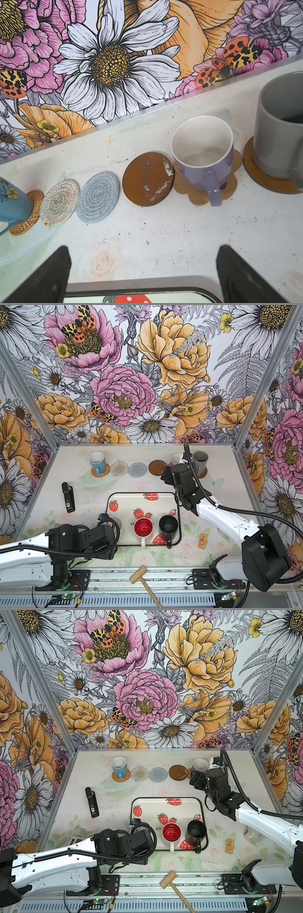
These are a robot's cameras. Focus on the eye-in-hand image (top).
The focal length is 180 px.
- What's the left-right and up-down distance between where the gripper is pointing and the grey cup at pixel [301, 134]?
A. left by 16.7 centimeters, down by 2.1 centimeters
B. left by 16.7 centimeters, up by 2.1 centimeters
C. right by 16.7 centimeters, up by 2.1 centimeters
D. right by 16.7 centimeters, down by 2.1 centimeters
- C
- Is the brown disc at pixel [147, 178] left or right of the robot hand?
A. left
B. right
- B
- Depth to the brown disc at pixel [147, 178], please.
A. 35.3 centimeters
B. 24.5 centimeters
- A
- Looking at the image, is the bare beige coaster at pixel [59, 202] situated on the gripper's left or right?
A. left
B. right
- A
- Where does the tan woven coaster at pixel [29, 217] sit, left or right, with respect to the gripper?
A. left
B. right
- A
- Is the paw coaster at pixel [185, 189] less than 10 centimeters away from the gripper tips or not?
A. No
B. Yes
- A
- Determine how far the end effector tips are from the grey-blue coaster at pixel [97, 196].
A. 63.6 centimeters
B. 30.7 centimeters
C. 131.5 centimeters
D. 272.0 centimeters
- B
